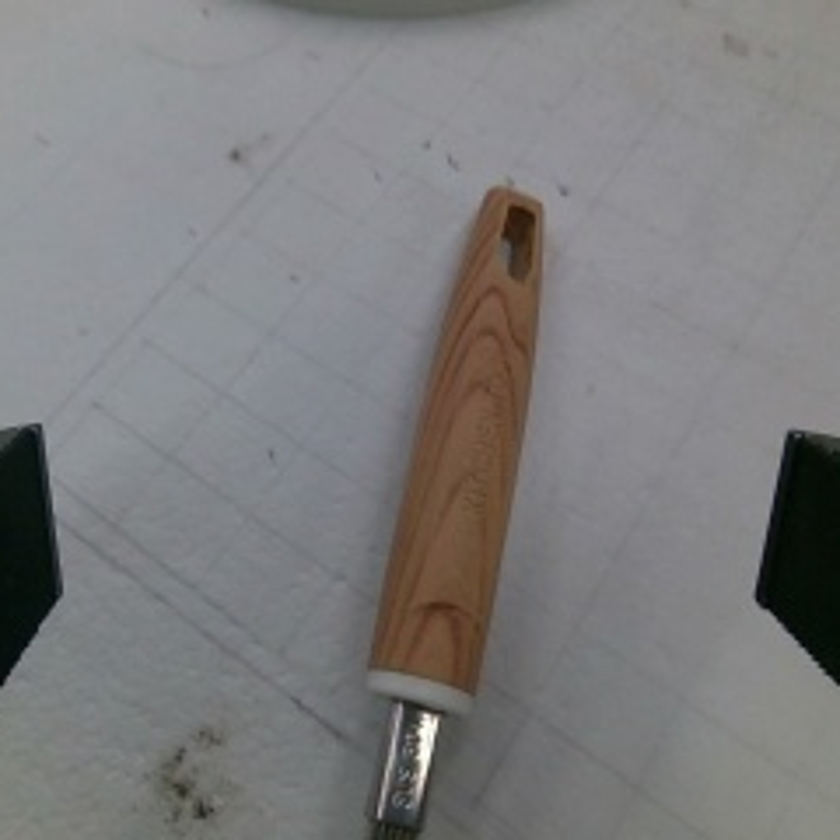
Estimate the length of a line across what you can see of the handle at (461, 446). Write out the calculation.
Actual size ≈ 2.0 cm
Opposite edges: (419, 438), (515, 458)
Size in pixels = sqrt((515 - 419)^2 + (458 - 438)^2) = 98 px
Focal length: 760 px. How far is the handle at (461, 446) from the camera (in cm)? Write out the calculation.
Distance from the camera = focal length * actual size / size in pixels = 760 * 2.0 / 98 = 15.5 cm
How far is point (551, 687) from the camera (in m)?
0.152
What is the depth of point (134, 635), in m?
0.160
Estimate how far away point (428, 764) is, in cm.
13.6
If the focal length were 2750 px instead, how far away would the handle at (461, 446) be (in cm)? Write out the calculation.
Distance from the camera = focal length * actual size / size in pixels = 2750 * 2.0 / 98 = 56.1 cm
